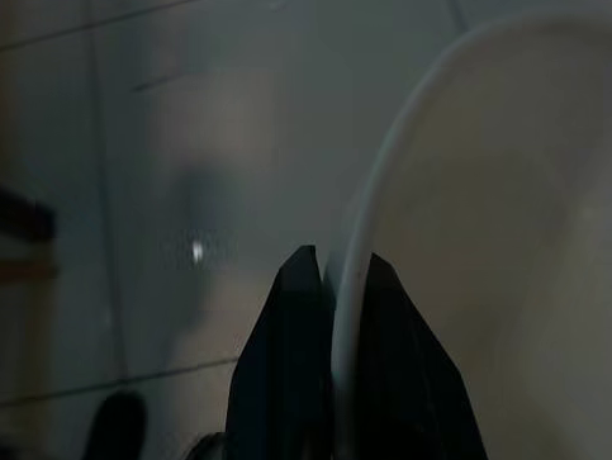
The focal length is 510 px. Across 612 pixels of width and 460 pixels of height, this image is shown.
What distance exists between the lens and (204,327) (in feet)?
2.289

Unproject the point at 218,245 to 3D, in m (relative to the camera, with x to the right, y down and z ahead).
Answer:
(-0.125, 0.021, 0.726)

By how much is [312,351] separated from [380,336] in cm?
1.2

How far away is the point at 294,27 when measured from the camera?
80.4 centimetres

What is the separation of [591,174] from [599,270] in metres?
0.027

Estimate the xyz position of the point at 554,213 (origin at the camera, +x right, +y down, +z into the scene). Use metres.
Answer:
(0.068, -0.005, 0.145)

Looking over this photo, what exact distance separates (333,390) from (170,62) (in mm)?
829

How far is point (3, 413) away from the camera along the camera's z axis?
2.349 feet

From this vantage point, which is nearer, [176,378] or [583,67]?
[583,67]

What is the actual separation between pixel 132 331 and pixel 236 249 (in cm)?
18.4

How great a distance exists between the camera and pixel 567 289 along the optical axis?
147 mm

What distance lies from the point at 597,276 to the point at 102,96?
815 millimetres

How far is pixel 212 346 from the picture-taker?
691mm

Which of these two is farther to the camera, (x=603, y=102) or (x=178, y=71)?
(x=178, y=71)

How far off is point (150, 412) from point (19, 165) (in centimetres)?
44.5

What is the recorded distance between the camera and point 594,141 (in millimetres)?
138

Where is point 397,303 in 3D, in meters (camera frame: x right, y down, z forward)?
(0.014, 0.012, 0.083)

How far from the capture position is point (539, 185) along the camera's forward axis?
141 millimetres

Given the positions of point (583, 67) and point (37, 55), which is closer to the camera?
point (583, 67)

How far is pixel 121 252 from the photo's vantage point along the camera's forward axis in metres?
0.741

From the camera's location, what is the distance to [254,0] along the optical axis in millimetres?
819
